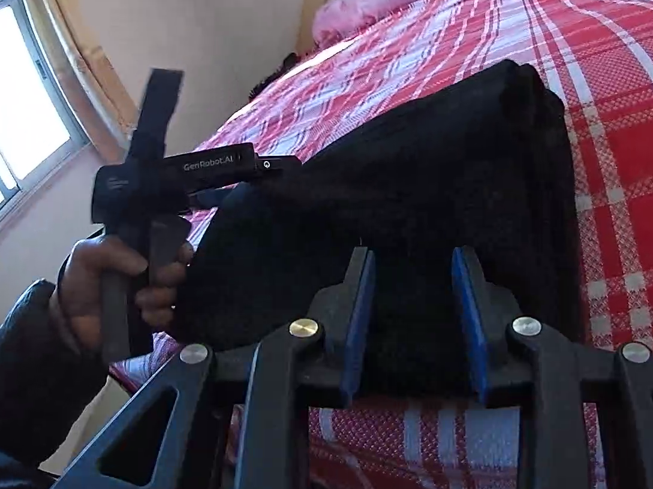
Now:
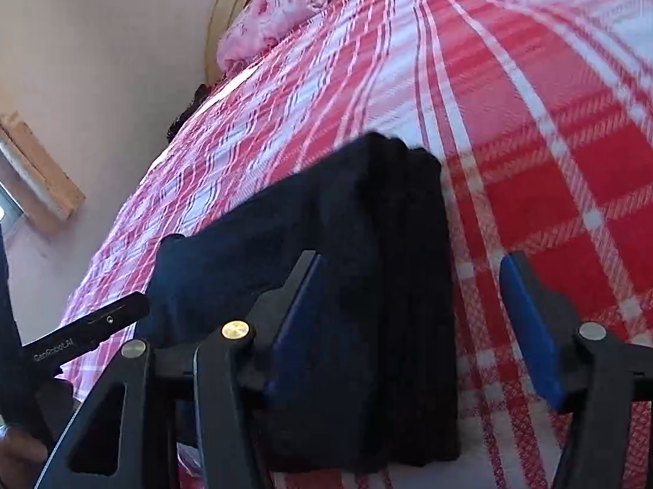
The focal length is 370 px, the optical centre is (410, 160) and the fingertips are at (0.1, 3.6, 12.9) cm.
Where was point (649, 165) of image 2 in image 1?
out of view
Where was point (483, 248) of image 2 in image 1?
[602, 185]
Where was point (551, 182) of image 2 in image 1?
out of view
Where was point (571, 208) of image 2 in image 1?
out of view
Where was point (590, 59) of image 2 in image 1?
out of view
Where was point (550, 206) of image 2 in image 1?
out of view
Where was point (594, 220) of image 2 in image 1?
out of view
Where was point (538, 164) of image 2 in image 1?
out of view
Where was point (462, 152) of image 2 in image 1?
[585, 103]
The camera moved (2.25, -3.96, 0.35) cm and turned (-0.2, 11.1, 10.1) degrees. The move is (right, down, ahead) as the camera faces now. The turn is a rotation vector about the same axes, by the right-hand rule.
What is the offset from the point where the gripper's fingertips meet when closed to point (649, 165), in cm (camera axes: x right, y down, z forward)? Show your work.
Match in image 1: out of view, so can't triangulate
Estimated depth ≈ 13.0 cm
Right of the camera ≈ 9.9 cm
Down from the camera ≈ 0.2 cm
Offset = (right, down, depth) - fingertips = (9.9, 0.2, 13.0) - (0.1, 3.6, 12.9) = (9.8, -3.4, 0.1) cm
Between the fingers? no
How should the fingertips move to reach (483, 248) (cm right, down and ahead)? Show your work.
Match in image 1: (602, 185)
Lens distortion: noticeable, but triangulation still works here
Corrected for the turn = (602, 185) rotated by (0.2, -11.1, -10.1) degrees = (520, 156)
Shift in y = 156 - 248 = -92 px
Pixels from centre = 156 - 160 = -4 px
Depth = (focal length · move down - pixels from centre · move ahead) / shift = (370 · (-3.96) - (-4) · 0.35) / (-92) = (-1465.2 - (-1.4)) / (-92) = -1463.8 / (-92) = 15.9 cm
Right of the camera ≈ 3.3 cm
Down from the camera ≈ 3.9 cm
Offset = (right, down, depth) - fingertips = (3.3, 3.9, 15.9) - (0.1, 3.6, 12.9) = (3.2, 0.3, 3.0) cm
Between the fingers? no
